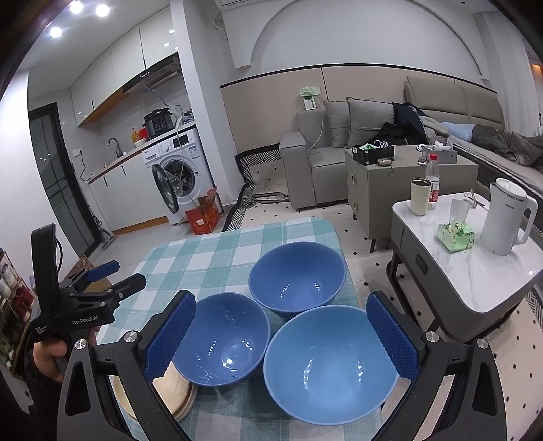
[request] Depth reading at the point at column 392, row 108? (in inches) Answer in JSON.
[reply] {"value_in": 52.8}
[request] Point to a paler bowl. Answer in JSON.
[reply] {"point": [329, 366]}
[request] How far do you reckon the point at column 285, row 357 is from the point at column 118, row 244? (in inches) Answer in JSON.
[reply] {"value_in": 106.1}
